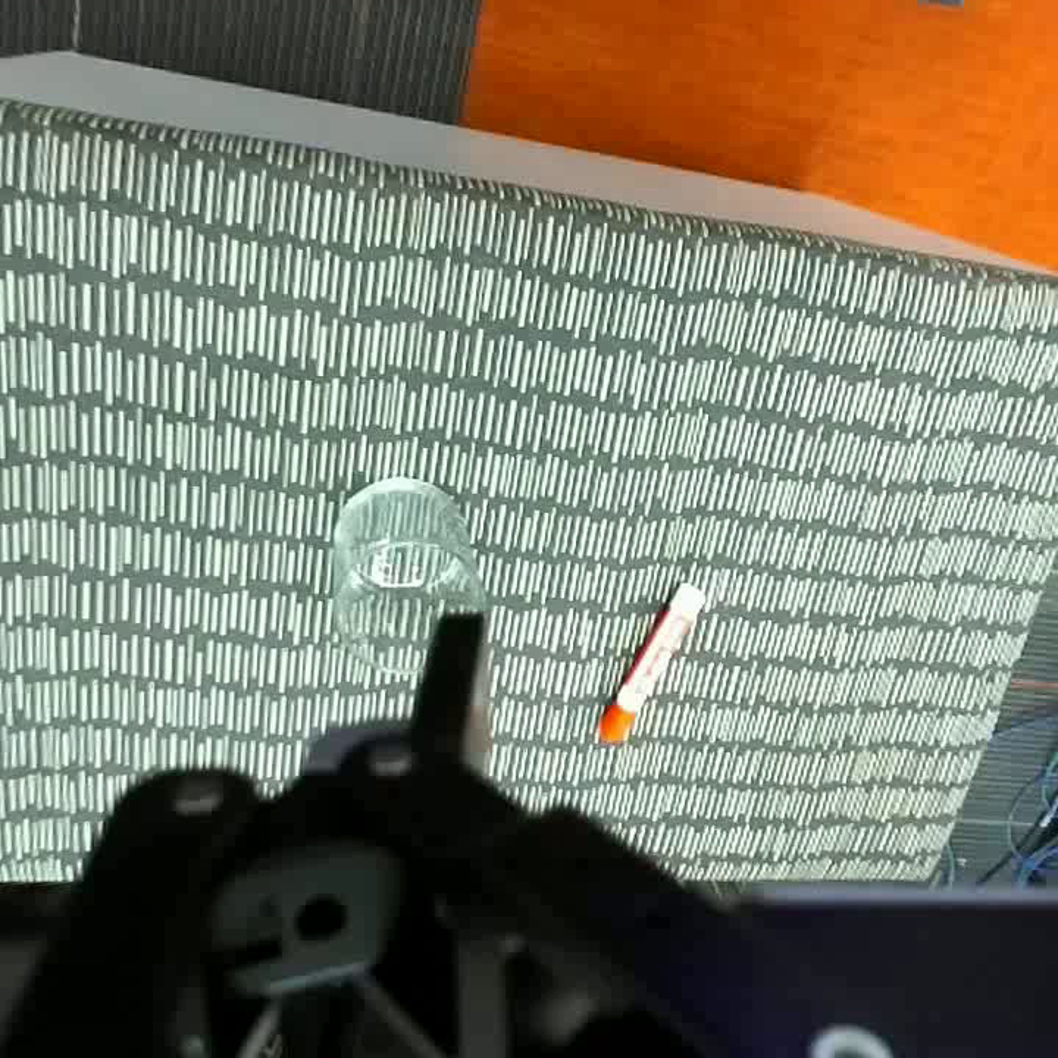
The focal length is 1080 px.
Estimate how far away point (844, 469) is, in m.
0.68
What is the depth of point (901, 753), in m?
0.81
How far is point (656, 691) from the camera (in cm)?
73.7
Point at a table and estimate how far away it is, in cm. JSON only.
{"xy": [566, 440], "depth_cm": 64.0}
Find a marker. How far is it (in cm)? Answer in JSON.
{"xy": [654, 657], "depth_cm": 70.1}
